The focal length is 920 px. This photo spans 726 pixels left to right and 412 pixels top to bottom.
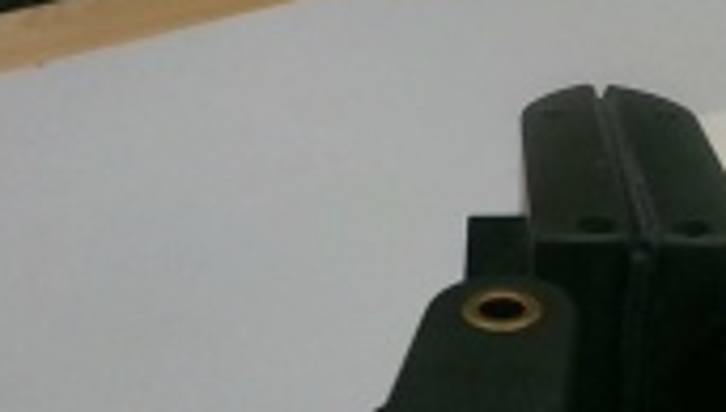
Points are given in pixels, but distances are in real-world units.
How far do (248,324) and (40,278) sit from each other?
0.235 feet

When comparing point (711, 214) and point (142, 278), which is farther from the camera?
point (142, 278)

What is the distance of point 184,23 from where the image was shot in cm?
46.4

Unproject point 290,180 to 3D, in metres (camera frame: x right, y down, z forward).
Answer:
(-0.023, -0.009, 0.331)

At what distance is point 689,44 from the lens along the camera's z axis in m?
0.383

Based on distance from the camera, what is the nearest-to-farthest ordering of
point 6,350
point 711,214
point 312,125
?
point 711,214 < point 6,350 < point 312,125

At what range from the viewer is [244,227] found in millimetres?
314

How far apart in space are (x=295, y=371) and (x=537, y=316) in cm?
19.0

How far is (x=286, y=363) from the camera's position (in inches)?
10.31

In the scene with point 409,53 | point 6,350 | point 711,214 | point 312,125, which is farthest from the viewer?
point 409,53

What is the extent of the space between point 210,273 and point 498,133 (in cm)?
11.8

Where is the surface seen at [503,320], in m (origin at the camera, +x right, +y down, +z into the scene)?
(0.012, 0.010, 0.079)

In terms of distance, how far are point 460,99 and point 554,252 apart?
285mm

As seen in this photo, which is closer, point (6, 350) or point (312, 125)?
point (6, 350)

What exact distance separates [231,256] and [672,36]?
0.716 feet

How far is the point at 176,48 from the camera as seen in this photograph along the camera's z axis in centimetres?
41.9

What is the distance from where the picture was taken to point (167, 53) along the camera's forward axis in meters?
0.417

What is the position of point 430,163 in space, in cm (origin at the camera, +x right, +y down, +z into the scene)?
(2.5, -1.5, 33.2)

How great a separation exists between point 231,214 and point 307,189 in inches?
1.07

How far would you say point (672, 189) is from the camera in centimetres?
8.9

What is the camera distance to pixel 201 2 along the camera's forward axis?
0.485 meters

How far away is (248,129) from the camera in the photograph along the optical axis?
361mm
